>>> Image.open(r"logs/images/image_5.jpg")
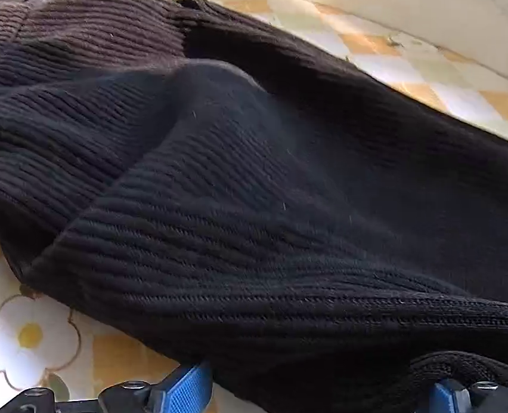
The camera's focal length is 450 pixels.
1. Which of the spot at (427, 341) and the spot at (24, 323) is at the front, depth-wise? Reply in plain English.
The nearer one is the spot at (427, 341).
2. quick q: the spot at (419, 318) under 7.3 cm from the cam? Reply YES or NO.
NO
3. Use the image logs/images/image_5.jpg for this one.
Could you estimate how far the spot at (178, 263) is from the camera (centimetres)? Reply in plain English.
It's about 13.8 cm away.
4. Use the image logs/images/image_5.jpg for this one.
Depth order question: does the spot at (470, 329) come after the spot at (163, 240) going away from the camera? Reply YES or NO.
NO
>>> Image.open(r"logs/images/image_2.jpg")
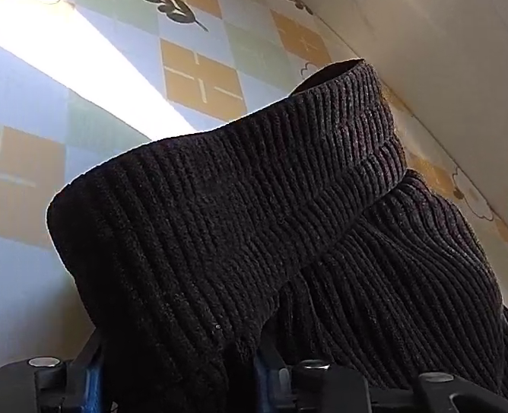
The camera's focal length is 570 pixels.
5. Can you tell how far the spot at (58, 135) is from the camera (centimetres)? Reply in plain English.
It's roughly 22.9 cm from the lens.
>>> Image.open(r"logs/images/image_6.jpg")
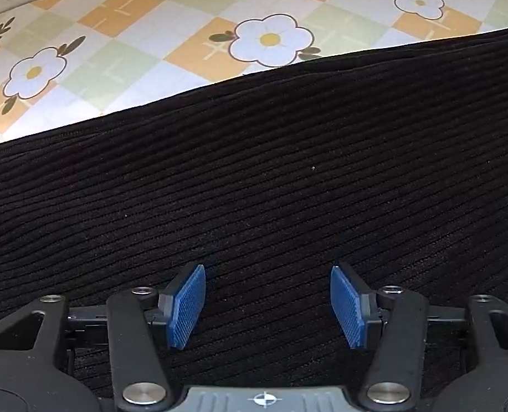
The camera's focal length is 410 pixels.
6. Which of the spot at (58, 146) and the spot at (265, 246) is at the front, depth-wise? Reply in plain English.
The spot at (265, 246) is closer to the camera.
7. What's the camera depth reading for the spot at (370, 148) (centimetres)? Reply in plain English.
Around 18.3 cm.
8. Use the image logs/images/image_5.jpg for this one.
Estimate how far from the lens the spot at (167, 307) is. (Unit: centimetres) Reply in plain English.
Around 12.8 cm.
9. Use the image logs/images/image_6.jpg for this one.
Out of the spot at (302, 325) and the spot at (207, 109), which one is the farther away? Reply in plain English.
The spot at (207, 109) is further away.
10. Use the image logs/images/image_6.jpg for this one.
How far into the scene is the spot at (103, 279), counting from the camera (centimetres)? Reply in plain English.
It's roughly 15.6 cm from the lens.
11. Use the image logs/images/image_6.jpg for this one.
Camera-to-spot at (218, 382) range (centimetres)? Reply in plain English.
Somewhere near 13.6 cm.
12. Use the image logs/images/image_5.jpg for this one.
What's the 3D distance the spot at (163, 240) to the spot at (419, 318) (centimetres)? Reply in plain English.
My estimate is 8.2 cm.
